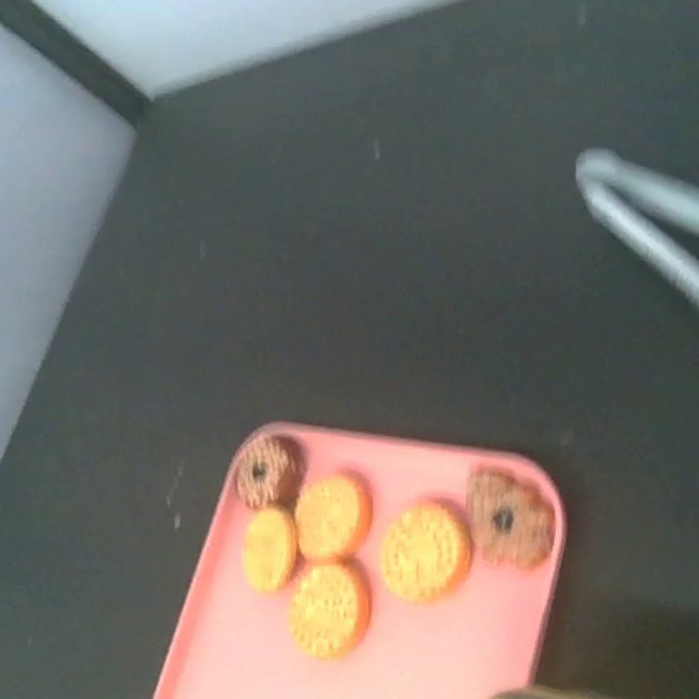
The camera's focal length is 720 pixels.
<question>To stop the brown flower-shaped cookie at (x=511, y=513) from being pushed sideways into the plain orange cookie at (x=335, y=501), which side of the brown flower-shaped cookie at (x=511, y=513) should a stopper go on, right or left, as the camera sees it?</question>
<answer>left</answer>
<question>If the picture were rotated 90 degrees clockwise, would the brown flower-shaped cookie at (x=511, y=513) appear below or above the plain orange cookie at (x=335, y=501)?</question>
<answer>below</answer>
